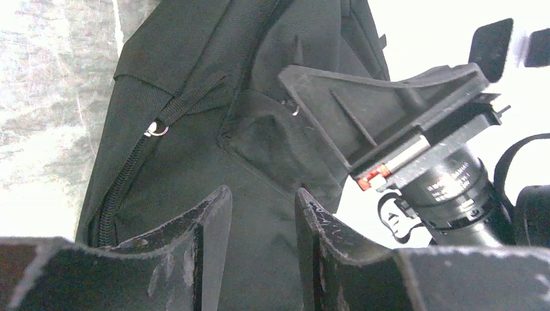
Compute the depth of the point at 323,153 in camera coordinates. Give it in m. 0.279
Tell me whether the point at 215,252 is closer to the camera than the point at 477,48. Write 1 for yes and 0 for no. 1
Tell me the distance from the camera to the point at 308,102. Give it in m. 0.188
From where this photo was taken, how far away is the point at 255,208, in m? 0.301
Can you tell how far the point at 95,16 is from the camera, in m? 0.209
